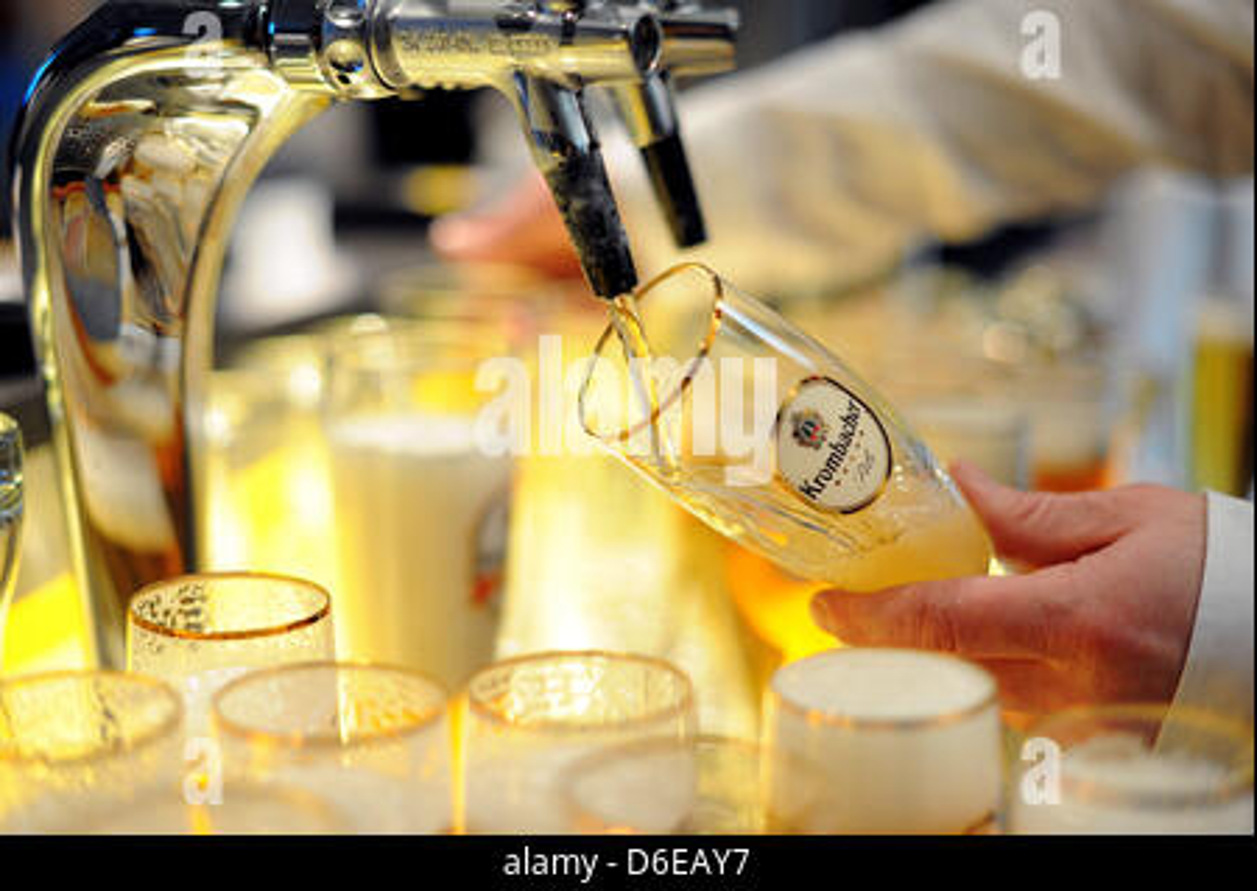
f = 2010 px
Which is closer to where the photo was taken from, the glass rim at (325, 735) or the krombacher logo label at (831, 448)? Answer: glass rim
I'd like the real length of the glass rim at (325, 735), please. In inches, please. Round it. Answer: 2
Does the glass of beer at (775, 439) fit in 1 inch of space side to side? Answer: No
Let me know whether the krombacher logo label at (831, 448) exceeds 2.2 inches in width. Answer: No
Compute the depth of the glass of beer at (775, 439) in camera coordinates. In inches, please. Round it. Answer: 24
